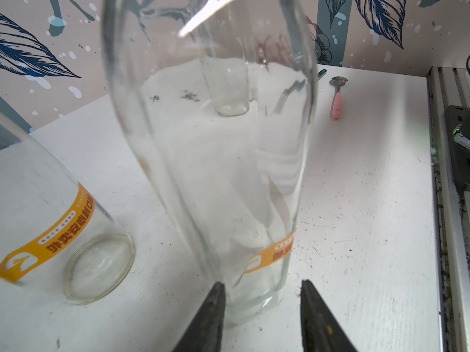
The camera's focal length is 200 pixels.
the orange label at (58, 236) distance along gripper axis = 4.7 cm
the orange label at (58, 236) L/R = left
